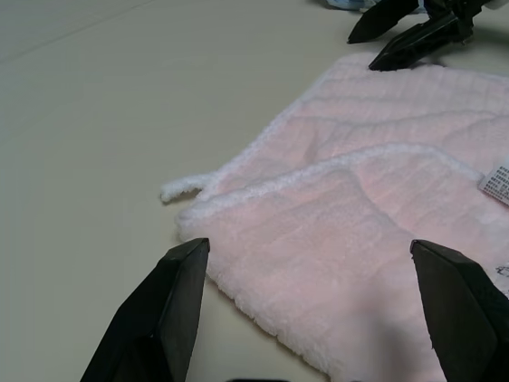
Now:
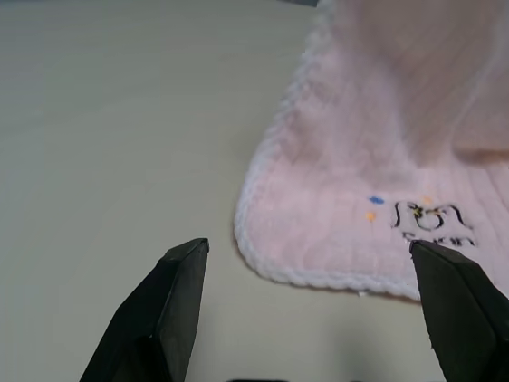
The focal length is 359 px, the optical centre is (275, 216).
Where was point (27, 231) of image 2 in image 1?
[20, 144]
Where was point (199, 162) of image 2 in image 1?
[157, 77]
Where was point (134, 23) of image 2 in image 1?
out of view
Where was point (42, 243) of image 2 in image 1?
[35, 151]
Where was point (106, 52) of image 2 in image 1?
out of view
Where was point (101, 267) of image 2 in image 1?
[90, 160]
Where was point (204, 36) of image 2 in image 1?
out of view
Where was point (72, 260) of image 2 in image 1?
[65, 159]
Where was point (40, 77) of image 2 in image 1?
out of view
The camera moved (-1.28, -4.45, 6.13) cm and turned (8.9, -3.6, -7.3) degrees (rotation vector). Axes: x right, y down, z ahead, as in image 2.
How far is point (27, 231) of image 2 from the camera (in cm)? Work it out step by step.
In image 1: (20, 144)
Lens distortion: small
Without the rotation = (20, 144) rotated by (-8.9, 3.6, 7.3) degrees = (65, 174)
Parallax in y = 174 - 231 = -57 px
Pixels from centre = 174 - 216 = -42 px
Depth = (focal length * move down - pixels from centre * move ahead) / parallax = (359 * (-4.45) - (-42) * 6.13) / (-57) = (-1597.55 - (-257.46)) / (-57) = -1340.09 / (-57) = 23.5 cm
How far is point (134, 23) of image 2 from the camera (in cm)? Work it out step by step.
In image 1: out of view, so can't triangulate
Estimated depth: about 64.3 cm
